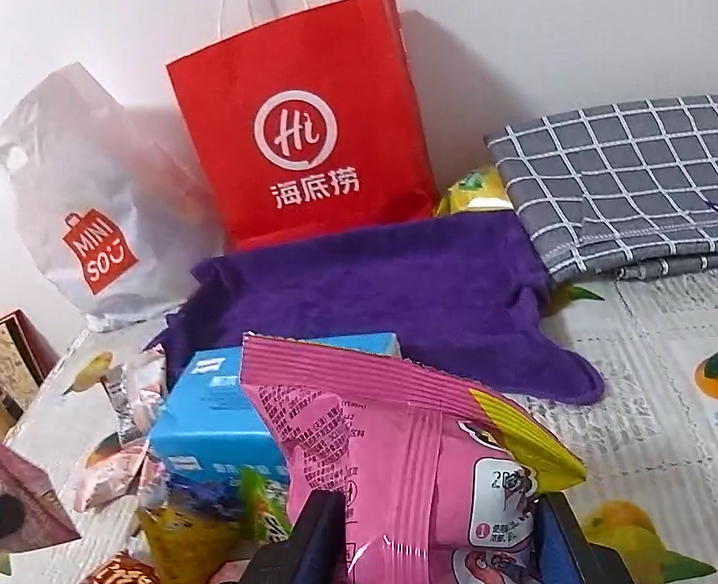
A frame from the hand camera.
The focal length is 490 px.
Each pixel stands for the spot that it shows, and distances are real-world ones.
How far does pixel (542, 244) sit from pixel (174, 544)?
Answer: 353 millimetres.
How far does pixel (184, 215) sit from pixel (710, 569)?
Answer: 573 millimetres.
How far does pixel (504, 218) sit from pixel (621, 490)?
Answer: 292 millimetres.
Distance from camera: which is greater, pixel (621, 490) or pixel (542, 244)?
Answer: Pixel (542, 244).
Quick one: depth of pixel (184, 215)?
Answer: 538 millimetres.
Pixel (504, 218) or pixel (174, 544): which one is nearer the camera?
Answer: Pixel (174, 544).
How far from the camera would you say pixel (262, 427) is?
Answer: 259 millimetres.
